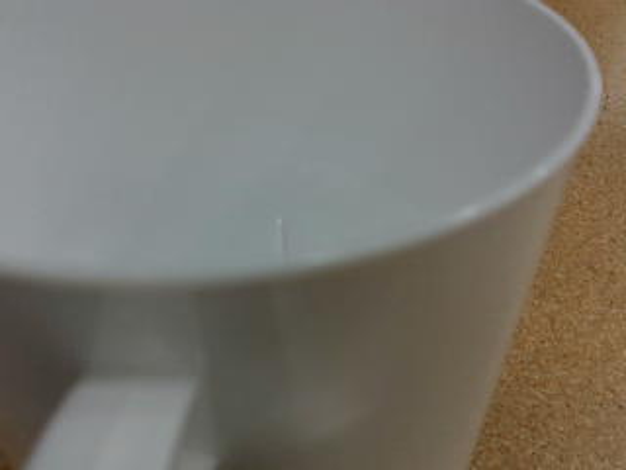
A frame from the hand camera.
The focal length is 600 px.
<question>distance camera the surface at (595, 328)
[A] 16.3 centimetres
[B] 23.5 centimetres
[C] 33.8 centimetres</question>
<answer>[B]</answer>
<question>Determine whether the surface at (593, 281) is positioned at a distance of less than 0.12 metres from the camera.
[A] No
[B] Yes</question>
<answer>[A]</answer>
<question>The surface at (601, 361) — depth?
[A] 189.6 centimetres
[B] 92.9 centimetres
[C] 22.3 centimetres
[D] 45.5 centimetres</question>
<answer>[C]</answer>
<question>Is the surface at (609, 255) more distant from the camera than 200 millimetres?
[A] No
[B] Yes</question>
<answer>[B]</answer>
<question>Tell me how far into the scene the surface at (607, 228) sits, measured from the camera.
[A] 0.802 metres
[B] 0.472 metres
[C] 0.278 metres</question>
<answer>[C]</answer>
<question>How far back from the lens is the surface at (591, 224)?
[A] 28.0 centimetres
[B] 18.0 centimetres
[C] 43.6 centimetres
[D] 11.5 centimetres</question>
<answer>[A]</answer>
